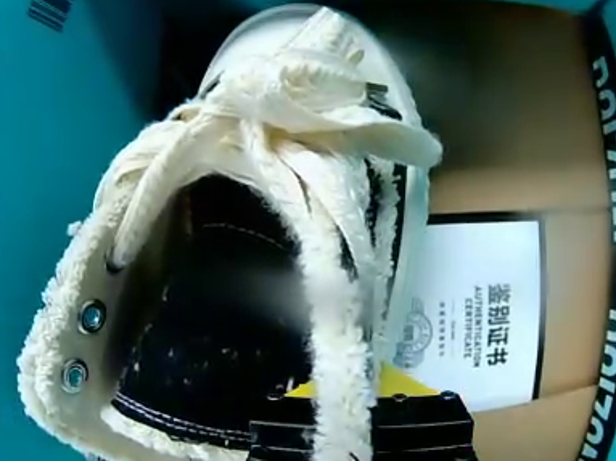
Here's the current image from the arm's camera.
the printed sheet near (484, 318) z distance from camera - 160mm
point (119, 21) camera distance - 127mm
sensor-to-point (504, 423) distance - 153mm
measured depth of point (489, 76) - 160mm
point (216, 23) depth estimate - 188mm
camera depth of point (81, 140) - 118mm
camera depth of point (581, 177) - 146mm
